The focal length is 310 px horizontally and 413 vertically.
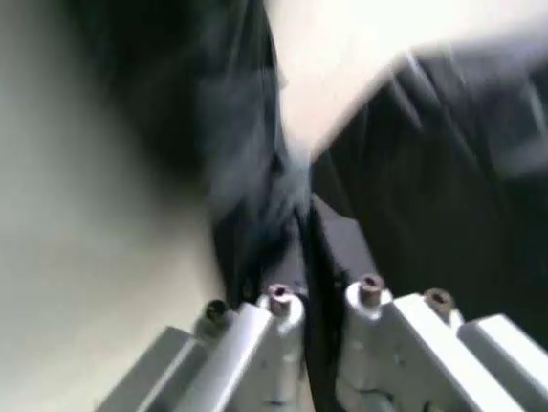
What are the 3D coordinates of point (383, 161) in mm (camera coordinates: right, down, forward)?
(114, -34, 327)

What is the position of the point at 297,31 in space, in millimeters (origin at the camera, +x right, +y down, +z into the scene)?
(39, -217, 519)

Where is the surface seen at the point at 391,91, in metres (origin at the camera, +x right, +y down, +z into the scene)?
(0.126, -0.092, 0.339)

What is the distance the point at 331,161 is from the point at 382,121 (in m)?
0.070

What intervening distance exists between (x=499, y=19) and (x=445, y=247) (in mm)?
168

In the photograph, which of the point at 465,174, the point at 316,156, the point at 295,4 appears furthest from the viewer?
the point at 295,4

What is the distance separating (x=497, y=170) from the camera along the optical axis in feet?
0.815

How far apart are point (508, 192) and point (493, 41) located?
115 mm

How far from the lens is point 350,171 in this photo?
0.358 m

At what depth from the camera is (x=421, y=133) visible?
0.993ft

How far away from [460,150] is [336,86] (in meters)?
0.195

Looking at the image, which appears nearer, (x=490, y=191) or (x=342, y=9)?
(x=490, y=191)

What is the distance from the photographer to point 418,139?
0.997 feet

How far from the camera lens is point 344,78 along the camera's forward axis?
16.59 inches

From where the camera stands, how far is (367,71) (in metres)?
0.394

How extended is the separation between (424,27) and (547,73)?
5.39 inches

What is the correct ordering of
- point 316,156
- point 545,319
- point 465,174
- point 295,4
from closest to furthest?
point 545,319 < point 465,174 < point 316,156 < point 295,4

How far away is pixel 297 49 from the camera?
1.675 feet

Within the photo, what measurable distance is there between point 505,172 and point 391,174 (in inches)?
3.76

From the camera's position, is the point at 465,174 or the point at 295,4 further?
the point at 295,4

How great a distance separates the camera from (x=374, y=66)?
38.7 centimetres

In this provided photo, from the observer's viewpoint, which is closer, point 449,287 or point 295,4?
point 449,287

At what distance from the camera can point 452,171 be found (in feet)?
0.897
